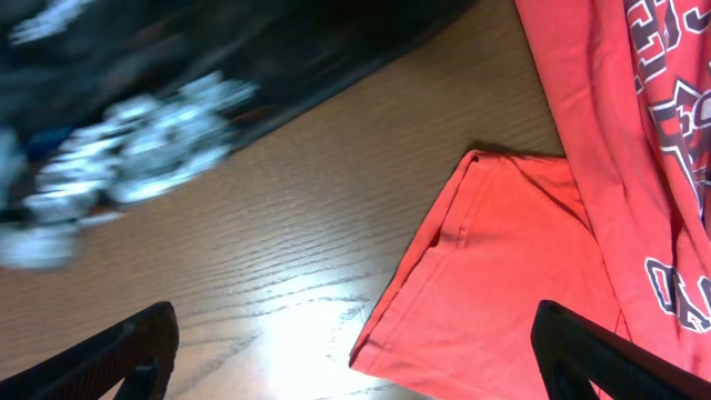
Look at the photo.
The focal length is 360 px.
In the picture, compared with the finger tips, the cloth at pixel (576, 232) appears higher.
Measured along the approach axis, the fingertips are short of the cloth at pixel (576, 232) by 14.6 centimeters.
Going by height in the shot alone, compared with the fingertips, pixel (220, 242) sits higher.
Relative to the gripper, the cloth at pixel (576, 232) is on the right.
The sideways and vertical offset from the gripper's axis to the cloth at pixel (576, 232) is 15.5 centimeters right and 5.4 centimeters down.
